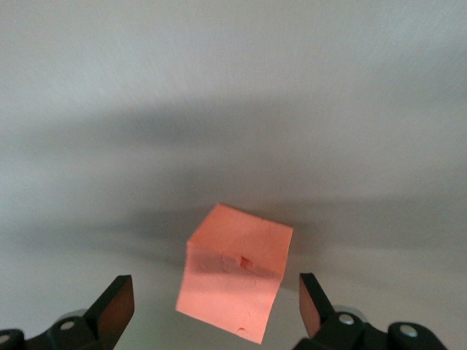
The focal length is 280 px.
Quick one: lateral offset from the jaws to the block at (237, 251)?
right 1.2 centimetres

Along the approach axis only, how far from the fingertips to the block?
1.8 centimetres

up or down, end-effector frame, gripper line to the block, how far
up 1.0 centimetres

